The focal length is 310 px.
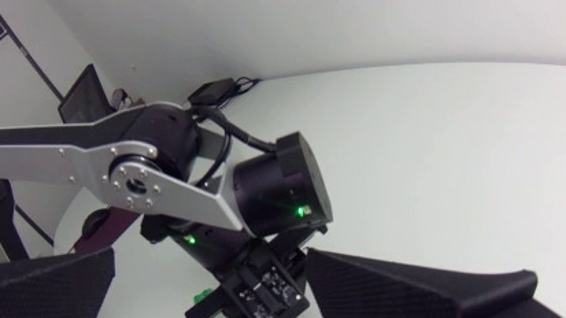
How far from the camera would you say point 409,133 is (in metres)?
0.51

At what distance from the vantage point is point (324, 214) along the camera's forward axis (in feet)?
0.69

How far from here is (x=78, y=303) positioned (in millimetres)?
67

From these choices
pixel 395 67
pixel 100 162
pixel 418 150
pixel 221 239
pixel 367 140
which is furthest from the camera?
pixel 395 67

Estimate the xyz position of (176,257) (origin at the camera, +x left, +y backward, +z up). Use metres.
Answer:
(0.198, -0.547, -0.187)

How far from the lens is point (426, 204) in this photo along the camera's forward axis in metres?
0.38

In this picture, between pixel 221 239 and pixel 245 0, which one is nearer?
pixel 221 239

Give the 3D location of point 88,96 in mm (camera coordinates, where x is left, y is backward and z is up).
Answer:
(682, -944, 237)

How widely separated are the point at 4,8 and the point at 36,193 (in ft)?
5.69

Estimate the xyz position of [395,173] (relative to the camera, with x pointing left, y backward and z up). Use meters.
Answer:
(-0.174, -0.458, -0.020)

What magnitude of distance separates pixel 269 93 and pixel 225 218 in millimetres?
828

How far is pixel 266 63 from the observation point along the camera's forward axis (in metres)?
1.07

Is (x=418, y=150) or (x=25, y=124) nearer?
(x=418, y=150)

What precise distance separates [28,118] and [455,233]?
9.251ft

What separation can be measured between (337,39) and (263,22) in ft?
0.85

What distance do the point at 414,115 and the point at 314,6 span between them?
0.42 m

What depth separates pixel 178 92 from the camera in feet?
5.59

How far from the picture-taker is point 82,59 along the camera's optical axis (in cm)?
220.3

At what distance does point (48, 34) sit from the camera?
1.97m

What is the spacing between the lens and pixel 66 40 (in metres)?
2.08

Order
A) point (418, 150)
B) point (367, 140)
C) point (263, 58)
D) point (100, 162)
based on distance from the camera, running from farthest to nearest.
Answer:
point (263, 58) > point (367, 140) > point (418, 150) > point (100, 162)

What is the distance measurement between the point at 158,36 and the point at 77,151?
1399 mm

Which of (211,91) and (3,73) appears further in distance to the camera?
(3,73)
